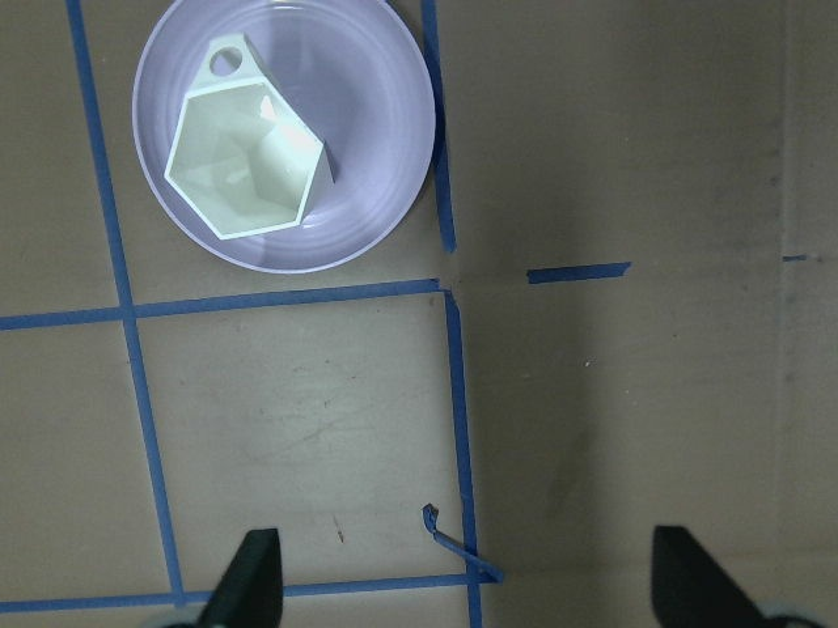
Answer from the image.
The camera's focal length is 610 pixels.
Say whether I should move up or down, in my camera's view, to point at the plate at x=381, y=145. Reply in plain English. Up, in the camera frame.
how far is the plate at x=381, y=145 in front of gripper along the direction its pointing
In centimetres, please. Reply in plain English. 28.0 centimeters.
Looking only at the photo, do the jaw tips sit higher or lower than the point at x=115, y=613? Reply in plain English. In the photo, the jaw tips appear higher than the point at x=115, y=613.
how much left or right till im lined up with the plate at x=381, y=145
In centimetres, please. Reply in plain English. Roughly 4.3 centimeters left for the plate at x=381, y=145.
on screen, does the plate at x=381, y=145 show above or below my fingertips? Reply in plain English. The plate at x=381, y=145 appears above the fingertips in the photo.
